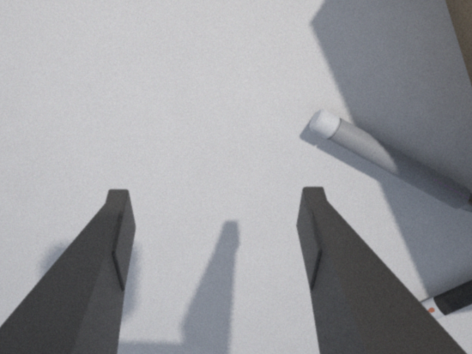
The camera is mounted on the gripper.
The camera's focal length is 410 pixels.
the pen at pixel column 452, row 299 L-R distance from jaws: 11.4 centimetres right
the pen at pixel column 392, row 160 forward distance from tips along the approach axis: 3.9 centimetres
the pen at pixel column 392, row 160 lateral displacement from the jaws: 7.2 centimetres right
